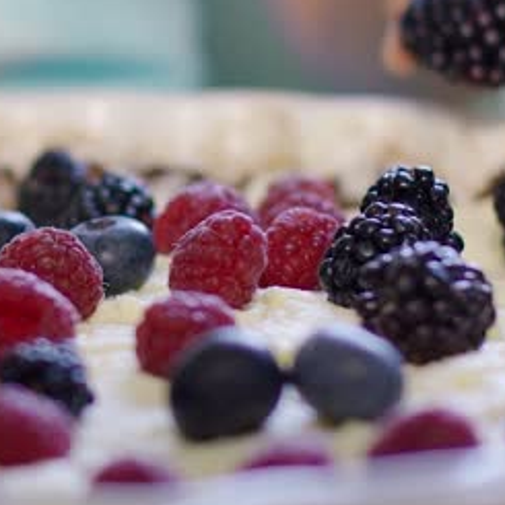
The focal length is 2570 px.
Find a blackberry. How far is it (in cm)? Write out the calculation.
Pixel: (427, 301)
Opposite edges: (361, 279), (491, 322)
Apparent span = √((491 − 361)² + (322 − 279)²) = 137 px
Real span ≈ 2.2 cm
Distance = focal length × real span / apparent span = 2570 × 2.2 / 137 = 41.3 cm
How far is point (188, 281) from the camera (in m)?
0.455
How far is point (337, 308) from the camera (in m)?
0.452
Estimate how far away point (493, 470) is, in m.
0.320
